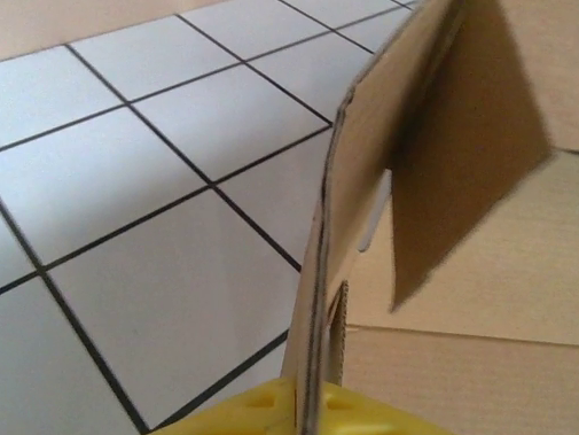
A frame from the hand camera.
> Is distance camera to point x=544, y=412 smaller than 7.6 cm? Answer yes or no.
no
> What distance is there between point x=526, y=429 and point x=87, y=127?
About 288 mm, straight-line.
